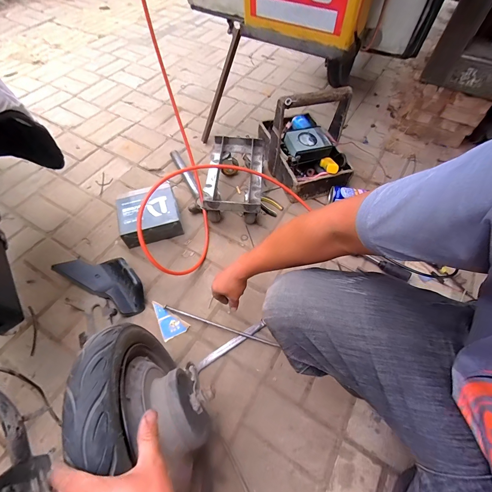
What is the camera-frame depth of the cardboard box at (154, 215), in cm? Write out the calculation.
Edges: (117, 222), (178, 206)
True size across the view ≈ 20.3 cm
Size in pixels = √((178 − 117)² + (222 − 206)²) = 63 px
Focal length ≈ 270 px
Distance = focal length × true size / size in pixels = 270 × 20.3 / 63 = 87.0 cm
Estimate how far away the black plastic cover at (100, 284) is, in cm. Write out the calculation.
Edges: (63, 262), (141, 312)
True size across the view ≈ 26.4 cm
Size in pixels = √((141 − 63)² + (312 − 262)²) = 93 px
Distance = focal length × true size / size in pixels = 270 × 26.4 / 93 = 76.6 cm
